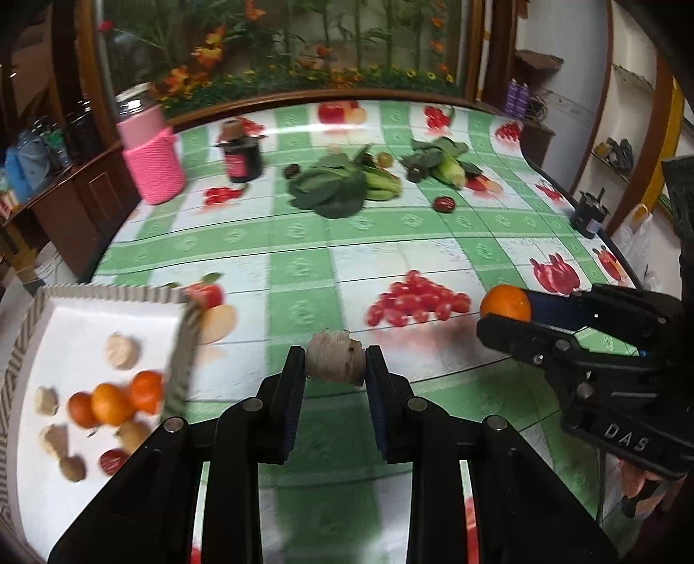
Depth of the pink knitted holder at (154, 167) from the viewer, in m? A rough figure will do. Roughly 0.29 meters from the viewpoint.
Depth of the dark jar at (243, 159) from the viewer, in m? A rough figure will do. Roughly 0.32 meters from the viewpoint.
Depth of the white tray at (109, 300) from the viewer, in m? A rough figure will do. Roughly 0.18 meters from the viewpoint.
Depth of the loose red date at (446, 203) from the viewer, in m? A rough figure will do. Roughly 0.29 meters from the viewpoint.
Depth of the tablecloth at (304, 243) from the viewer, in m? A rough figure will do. Roughly 0.26 meters from the viewpoint.
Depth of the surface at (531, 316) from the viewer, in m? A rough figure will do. Roughly 0.12 meters from the viewpoint.
